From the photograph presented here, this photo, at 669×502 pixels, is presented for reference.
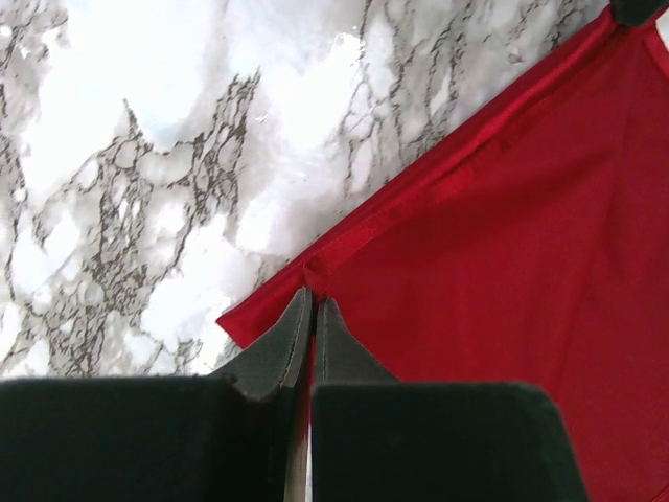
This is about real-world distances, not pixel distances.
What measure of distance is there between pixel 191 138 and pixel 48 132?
6.0cm

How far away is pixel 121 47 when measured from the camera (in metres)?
0.17

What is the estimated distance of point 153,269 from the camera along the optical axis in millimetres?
183

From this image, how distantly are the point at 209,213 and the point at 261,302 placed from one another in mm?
46

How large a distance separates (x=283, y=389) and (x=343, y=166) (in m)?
0.13

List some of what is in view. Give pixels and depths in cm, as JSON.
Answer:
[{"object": "cloth", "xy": [502, 260], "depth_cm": 18.8}]

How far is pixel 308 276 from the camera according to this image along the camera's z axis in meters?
0.17

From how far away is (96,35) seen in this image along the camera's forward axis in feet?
0.56

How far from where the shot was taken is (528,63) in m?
0.19

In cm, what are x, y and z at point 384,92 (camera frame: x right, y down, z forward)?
(2.1, -7.4, 18.4)

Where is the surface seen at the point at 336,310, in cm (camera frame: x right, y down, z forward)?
(0.0, 1.7, 12.5)

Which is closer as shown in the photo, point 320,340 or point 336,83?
point 320,340

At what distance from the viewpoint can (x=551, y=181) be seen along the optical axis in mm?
185

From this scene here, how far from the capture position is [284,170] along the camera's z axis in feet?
0.60

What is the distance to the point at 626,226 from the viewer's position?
0.637ft

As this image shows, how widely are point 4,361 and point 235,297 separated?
0.11 meters

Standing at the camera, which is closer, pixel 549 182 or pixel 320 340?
pixel 320 340
